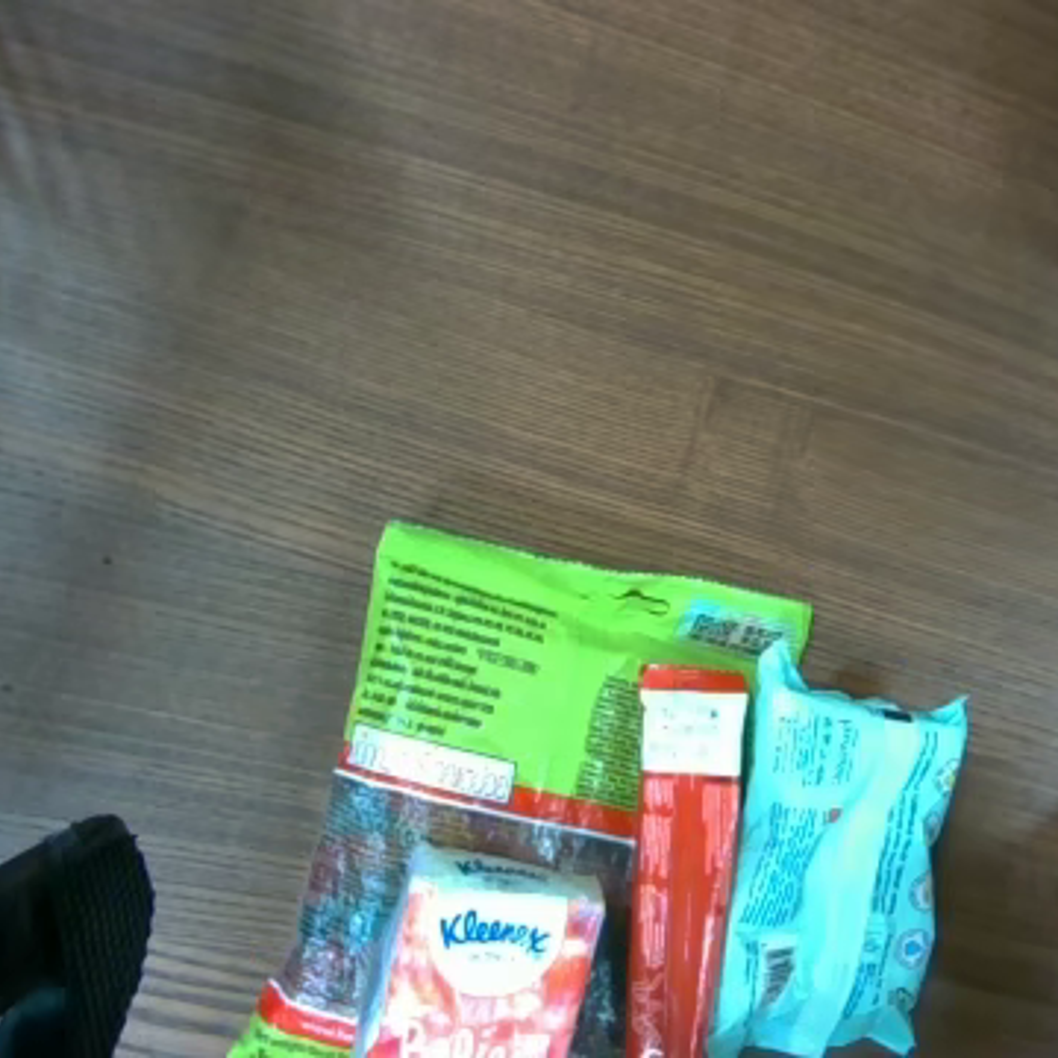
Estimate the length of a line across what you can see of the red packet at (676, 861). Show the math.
Actual size: about 2.8 cm
Opposite edges: (640, 860), (734, 864)
Size in pixels = sqrt((734 - 640)^2 + (864 - 860)^2) = 94 px
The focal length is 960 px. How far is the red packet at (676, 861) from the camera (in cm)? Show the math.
Depth = focal length * actual size / size in pixels = 960 * 2.8 / 94 = 28.6 cm
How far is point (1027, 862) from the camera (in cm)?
34.1
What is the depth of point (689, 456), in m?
0.326
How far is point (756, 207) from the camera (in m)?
0.340
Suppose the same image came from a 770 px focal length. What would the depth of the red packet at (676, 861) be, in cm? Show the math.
Depth = focal length * actual size / size in pixels = 770 * 2.8 / 94 = 22.9 cm
